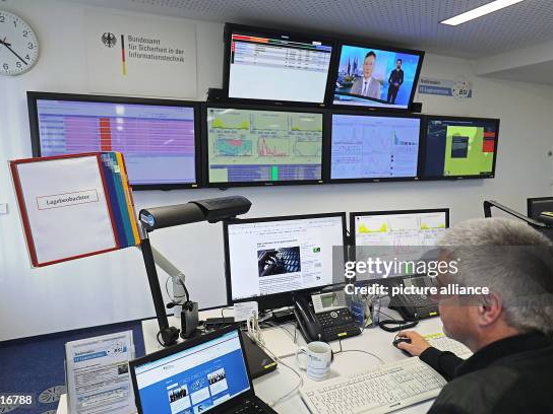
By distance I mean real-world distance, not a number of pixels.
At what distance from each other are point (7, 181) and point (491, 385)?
2.98m

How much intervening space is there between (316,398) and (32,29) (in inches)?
113

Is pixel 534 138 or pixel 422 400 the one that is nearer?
pixel 422 400

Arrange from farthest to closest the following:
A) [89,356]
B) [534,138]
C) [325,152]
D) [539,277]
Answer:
[534,138], [325,152], [89,356], [539,277]

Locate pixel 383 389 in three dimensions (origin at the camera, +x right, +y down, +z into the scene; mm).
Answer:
(345, 586, 1123)

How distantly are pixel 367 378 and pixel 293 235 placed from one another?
2.02 ft

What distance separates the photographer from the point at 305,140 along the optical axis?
3.17 m

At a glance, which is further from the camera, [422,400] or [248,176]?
[248,176]

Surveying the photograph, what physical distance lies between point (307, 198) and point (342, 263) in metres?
1.77

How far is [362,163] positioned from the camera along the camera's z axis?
3433 millimetres

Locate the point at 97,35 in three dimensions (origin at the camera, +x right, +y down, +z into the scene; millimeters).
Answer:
(-1316, -1264, 2563)

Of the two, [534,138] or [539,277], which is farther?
[534,138]

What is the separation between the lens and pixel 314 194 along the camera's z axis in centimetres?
338

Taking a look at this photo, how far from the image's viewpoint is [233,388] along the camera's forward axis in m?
1.04

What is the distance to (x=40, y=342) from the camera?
2.68 m

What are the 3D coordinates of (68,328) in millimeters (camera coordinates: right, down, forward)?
(-1634, 955, 2747)

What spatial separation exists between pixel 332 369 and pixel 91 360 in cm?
80

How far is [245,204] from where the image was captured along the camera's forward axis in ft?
4.48

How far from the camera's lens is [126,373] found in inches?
41.6

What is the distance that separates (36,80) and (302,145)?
81.9 inches

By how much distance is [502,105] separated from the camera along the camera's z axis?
419 cm

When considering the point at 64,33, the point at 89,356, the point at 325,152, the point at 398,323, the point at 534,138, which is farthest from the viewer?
the point at 534,138

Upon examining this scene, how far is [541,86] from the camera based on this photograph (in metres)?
4.41
